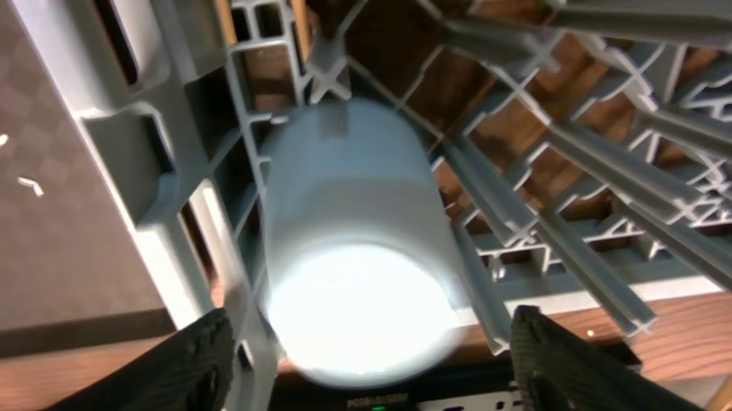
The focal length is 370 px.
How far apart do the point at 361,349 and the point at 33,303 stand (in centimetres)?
23.7

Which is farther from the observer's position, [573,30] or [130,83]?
[573,30]

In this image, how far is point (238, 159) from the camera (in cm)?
17.6

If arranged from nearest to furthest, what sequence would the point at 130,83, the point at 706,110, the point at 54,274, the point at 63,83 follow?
1. the point at 63,83
2. the point at 130,83
3. the point at 706,110
4. the point at 54,274

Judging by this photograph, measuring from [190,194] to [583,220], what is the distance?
220 mm

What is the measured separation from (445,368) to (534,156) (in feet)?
0.59

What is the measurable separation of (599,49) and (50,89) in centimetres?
25.3

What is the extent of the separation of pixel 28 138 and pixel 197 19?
0.402 feet

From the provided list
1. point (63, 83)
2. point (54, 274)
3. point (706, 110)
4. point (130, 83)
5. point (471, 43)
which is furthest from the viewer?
point (54, 274)

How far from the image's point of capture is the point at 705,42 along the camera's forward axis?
0.325ft

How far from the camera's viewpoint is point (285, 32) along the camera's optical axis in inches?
6.06

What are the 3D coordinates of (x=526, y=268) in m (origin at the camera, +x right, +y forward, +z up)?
(0.105, 0.237, -0.042)

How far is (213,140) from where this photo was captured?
150 mm

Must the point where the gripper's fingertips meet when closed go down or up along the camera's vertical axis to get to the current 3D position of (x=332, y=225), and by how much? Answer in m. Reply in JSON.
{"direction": "up", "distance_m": 0.028}

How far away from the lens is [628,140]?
0.626 ft

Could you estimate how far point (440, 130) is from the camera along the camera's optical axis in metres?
0.18

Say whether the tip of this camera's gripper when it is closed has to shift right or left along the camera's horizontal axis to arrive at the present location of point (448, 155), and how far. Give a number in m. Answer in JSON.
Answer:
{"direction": "right", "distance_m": 0.040}

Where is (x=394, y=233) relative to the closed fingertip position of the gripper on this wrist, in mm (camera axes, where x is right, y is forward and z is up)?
(9, 14, 26)

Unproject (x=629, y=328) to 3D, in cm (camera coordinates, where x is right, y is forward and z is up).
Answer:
(10.3, 14.2, -4.8)

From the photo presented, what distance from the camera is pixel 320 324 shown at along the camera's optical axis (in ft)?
0.37

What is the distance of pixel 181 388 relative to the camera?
7.1 cm

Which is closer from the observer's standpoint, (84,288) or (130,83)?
(130,83)

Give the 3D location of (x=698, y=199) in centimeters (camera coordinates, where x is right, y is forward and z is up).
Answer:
(10.4, 11.3, 0.1)

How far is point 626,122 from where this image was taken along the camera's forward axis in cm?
20.0

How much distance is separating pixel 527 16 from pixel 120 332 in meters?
0.30

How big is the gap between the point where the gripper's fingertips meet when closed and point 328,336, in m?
0.02
